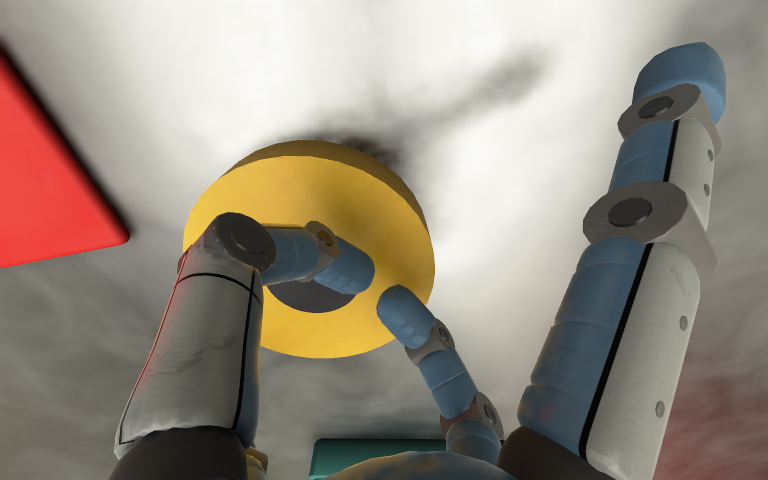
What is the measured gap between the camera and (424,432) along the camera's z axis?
9.10 inches

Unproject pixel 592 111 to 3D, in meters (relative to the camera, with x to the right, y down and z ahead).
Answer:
(0.076, -0.047, 0.120)

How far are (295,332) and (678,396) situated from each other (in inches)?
9.68

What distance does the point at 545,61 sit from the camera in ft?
0.364

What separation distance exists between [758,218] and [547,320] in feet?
0.322

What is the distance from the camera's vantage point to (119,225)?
5.42 inches

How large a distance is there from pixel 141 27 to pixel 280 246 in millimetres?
92

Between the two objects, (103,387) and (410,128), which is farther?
(103,387)

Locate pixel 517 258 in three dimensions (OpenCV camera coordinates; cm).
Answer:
(6.3, 0.9, 15.4)

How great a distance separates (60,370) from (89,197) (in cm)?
13.7

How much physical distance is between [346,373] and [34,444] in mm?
242

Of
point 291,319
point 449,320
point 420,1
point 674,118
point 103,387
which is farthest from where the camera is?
point 103,387

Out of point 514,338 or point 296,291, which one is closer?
point 296,291

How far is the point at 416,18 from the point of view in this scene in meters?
0.104

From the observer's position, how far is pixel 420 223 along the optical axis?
0.121m

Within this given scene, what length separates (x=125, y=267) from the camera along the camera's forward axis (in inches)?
6.08

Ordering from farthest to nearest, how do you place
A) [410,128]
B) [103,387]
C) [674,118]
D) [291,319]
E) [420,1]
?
[103,387]
[291,319]
[410,128]
[420,1]
[674,118]

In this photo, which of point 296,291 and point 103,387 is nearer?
point 296,291

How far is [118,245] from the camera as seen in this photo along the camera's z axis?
0.141 m

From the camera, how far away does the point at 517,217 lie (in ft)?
0.467

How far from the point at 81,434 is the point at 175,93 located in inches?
10.22

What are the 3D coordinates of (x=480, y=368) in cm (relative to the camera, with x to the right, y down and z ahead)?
(5.8, 7.7, 19.5)

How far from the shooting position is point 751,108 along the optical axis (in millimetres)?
119
